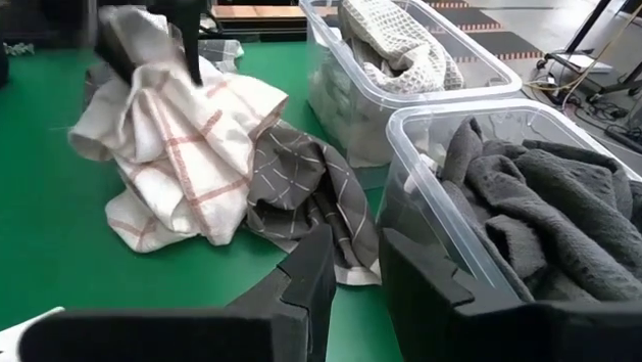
the spot at pixel (x=267, y=91) observed depth (cm) = 34
the spot at pixel (x=267, y=91) to the spot at pixel (x=361, y=17) straight line (cm) = 14
the spot at pixel (x=598, y=64) depth (from camera) (cm) = 268
the spot at pixel (x=562, y=64) camera depth (cm) = 270
the spot at pixel (x=361, y=17) z distance from camera (cm) = 38
depth gap the spot at pixel (x=13, y=191) vs the spot at pixel (x=315, y=305) (cm) = 28
the spot at pixel (x=515, y=118) z distance from camera (cm) = 32
